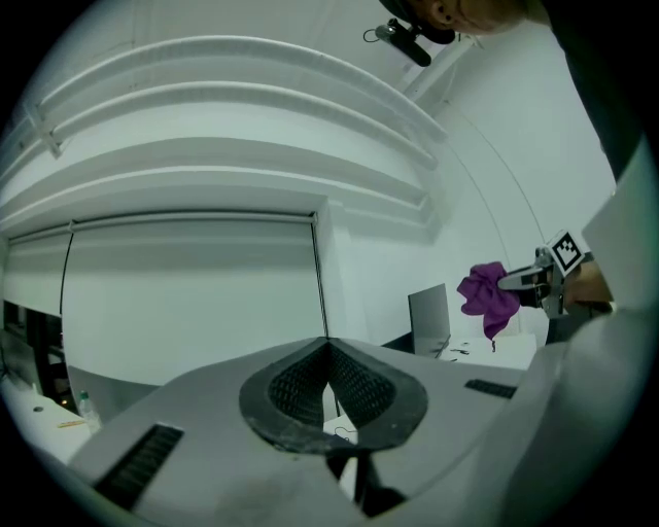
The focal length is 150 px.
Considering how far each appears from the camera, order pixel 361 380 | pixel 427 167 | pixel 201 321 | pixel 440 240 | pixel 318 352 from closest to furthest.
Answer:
pixel 361 380 → pixel 318 352 → pixel 201 321 → pixel 427 167 → pixel 440 240

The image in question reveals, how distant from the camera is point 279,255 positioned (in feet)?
2.67

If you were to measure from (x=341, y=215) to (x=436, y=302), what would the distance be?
678mm

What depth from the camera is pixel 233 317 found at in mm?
638

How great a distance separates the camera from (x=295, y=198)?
0.77m

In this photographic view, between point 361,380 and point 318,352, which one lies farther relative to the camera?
point 318,352

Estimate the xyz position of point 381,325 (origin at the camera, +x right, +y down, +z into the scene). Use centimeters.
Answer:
(27.5, 32.7, 74.0)

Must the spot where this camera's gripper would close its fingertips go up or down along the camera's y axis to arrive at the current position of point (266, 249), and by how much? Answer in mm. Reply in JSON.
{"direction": "up", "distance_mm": 121}

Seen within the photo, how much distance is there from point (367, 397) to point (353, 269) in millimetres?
690

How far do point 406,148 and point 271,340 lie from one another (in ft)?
4.23

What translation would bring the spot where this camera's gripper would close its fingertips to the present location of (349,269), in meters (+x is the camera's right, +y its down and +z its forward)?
(0.096, -0.021, 0.626)

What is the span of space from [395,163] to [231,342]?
1.65 metres

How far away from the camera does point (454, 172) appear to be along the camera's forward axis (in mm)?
1011

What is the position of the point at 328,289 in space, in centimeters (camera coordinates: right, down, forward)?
(0.5, 14.4, 80.3)

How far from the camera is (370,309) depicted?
737 mm

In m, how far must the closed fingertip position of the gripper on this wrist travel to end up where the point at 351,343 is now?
0.01

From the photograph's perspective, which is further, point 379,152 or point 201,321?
point 379,152

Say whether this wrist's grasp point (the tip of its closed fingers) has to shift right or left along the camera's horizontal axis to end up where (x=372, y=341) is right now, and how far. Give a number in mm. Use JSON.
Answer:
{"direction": "right", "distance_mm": 206}

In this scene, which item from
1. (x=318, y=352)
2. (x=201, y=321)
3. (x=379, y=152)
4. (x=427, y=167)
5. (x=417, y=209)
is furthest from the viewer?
(x=417, y=209)

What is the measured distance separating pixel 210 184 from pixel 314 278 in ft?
2.31

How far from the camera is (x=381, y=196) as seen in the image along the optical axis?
3.442 ft

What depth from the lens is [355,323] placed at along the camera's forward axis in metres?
0.66

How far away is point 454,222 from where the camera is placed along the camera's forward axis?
3.450 ft

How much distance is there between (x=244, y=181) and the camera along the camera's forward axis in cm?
62.2

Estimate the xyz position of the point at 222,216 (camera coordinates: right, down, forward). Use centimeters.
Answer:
(-55.3, -24.1, 70.9)

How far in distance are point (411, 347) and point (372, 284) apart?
0.40 metres

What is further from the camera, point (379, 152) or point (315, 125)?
point (379, 152)
